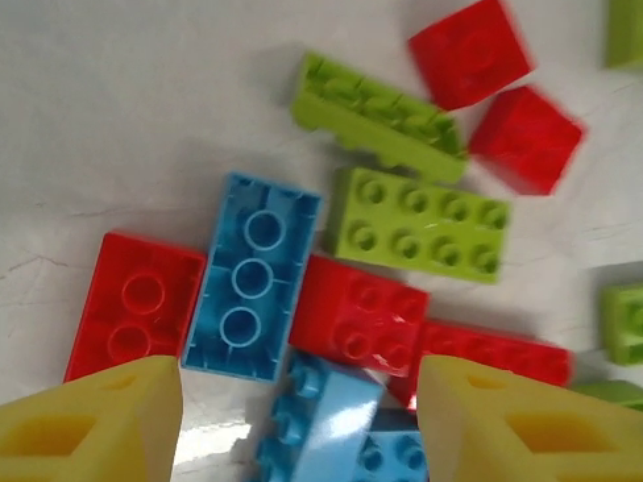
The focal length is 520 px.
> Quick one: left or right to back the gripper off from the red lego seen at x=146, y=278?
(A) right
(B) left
A
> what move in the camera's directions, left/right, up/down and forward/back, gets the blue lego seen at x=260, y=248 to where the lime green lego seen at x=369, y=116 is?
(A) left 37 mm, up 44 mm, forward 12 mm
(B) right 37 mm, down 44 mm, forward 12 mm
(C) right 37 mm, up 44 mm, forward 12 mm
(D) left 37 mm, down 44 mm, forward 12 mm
C
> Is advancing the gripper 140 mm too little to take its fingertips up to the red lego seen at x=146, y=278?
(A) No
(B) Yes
A
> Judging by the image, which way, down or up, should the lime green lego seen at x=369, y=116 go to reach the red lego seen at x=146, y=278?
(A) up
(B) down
B
